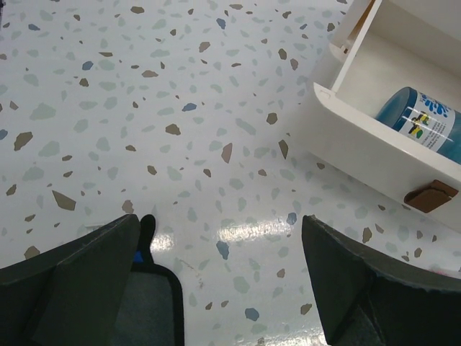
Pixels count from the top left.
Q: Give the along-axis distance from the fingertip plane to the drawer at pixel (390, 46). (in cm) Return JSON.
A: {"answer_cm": 24.5}
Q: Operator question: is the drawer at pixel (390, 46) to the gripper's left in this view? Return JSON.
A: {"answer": false}
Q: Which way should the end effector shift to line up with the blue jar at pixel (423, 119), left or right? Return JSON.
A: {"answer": "right"}
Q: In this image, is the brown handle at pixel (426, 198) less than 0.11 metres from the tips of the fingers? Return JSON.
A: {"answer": false}
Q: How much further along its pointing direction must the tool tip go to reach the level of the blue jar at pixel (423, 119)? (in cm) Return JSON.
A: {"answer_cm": 10.4}
